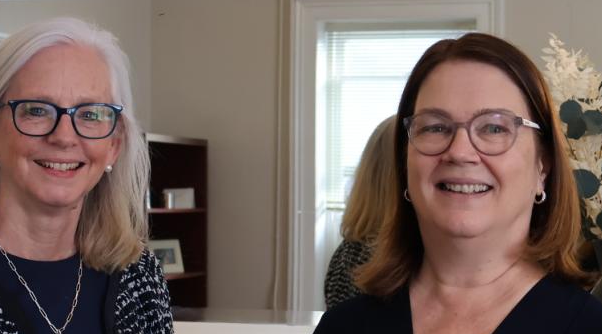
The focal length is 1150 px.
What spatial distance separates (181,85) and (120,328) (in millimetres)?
1203

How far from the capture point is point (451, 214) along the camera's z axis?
137 centimetres

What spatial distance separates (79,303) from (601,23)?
4.91ft

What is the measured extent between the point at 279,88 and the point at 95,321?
3.96 ft

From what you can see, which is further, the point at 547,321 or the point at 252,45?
the point at 252,45

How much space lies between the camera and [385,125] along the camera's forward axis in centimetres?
275

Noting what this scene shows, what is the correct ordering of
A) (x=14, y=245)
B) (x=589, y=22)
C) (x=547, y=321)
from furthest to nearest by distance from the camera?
(x=589, y=22) → (x=14, y=245) → (x=547, y=321)

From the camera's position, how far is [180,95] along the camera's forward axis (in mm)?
2870

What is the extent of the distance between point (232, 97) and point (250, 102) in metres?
0.05

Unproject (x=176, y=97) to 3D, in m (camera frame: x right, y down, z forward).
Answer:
(-0.31, -0.17, 2.87)

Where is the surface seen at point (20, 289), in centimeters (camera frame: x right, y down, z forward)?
(-42, 18, 170)

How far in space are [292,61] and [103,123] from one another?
113cm

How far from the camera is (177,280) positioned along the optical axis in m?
2.87

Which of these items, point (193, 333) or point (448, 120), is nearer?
point (448, 120)

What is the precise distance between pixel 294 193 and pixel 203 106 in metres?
0.32

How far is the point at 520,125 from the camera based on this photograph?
1395 mm

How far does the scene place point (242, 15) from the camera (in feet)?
9.34

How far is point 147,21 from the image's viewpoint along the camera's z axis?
2.88 metres

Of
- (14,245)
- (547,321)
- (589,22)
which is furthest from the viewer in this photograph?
(589,22)

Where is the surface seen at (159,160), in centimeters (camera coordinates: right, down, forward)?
(-36, -2, 290)

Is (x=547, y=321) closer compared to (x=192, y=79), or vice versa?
(x=547, y=321)

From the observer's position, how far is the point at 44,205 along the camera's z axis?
1.73m

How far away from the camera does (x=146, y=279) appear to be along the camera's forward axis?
185 cm
